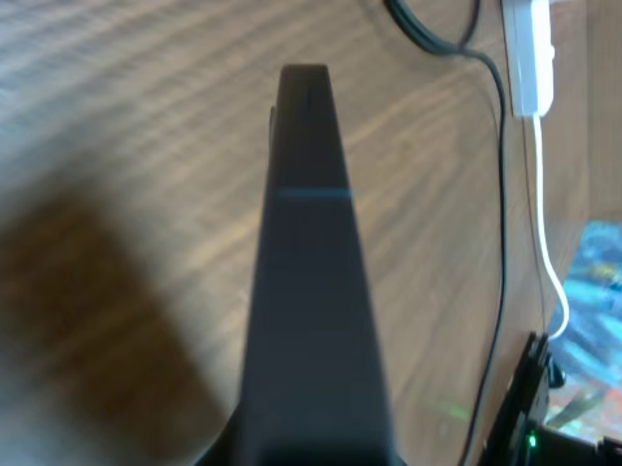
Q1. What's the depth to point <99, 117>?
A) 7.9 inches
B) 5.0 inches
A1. B) 5.0 inches

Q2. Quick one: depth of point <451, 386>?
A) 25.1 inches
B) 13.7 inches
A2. B) 13.7 inches

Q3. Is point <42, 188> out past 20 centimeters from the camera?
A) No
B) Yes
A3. A) No

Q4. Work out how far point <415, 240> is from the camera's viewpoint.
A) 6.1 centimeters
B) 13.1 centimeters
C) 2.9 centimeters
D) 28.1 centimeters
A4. D) 28.1 centimeters

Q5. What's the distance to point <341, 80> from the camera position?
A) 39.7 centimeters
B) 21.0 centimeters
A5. B) 21.0 centimeters

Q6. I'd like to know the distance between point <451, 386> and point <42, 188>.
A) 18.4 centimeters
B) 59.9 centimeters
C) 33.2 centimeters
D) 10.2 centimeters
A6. C) 33.2 centimeters

